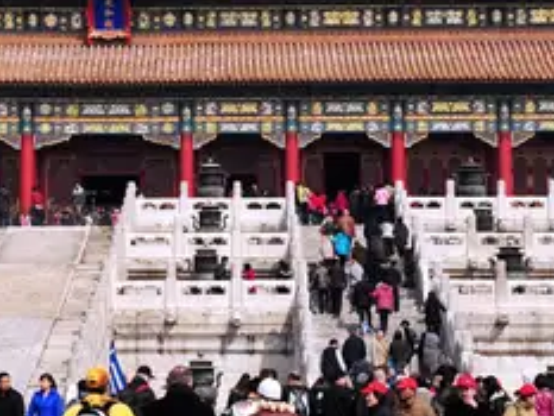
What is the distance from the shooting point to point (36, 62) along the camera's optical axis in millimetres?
58730

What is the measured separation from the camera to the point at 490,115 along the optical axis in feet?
190

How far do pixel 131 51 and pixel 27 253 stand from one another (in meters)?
19.5

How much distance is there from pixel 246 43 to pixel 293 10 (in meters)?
1.60

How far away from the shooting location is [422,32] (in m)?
60.0

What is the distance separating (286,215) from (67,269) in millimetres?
4645

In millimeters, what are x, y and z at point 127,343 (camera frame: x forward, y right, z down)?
(34605, -2227, 2019)

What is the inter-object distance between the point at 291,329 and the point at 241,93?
23911mm

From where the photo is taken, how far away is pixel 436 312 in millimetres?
33199

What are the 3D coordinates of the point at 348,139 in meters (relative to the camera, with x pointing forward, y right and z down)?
(59.16, 1.80, -1.75)

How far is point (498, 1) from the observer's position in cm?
6017

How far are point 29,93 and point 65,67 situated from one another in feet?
3.71

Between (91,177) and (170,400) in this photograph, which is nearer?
(170,400)

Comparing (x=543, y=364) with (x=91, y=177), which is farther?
(x=91, y=177)

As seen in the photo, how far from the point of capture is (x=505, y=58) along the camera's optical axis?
5862 centimetres

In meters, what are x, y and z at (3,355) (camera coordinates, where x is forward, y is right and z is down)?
(32.90, -3.88, 2.10)

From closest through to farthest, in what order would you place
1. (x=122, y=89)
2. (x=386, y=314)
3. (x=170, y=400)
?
1. (x=170, y=400)
2. (x=386, y=314)
3. (x=122, y=89)

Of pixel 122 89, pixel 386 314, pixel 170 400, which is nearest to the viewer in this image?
pixel 170 400

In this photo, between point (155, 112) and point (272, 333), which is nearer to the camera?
point (272, 333)

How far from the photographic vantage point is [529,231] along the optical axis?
38919 mm

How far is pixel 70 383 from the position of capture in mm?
29897

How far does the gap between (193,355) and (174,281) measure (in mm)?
1143

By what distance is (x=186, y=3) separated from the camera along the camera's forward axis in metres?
60.4
